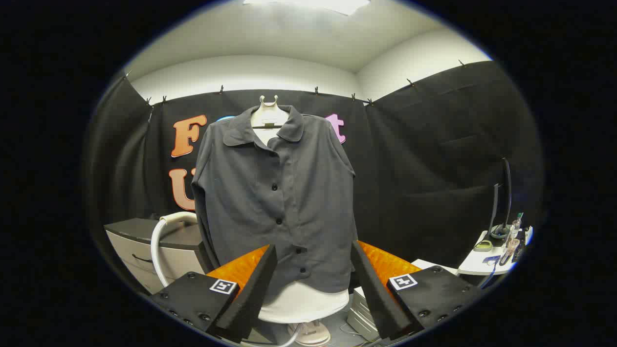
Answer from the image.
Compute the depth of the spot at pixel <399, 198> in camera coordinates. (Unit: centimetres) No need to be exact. 116 centimetres
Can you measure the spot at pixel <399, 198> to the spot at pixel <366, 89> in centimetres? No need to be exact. 161 centimetres
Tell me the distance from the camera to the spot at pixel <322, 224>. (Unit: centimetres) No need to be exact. 42 centimetres
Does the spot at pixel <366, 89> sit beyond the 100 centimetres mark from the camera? yes
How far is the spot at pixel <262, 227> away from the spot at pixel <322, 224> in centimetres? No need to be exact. 16 centimetres
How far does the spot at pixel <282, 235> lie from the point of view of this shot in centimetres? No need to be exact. 38 centimetres
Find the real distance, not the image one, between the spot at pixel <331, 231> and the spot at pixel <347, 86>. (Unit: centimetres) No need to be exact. 202 centimetres
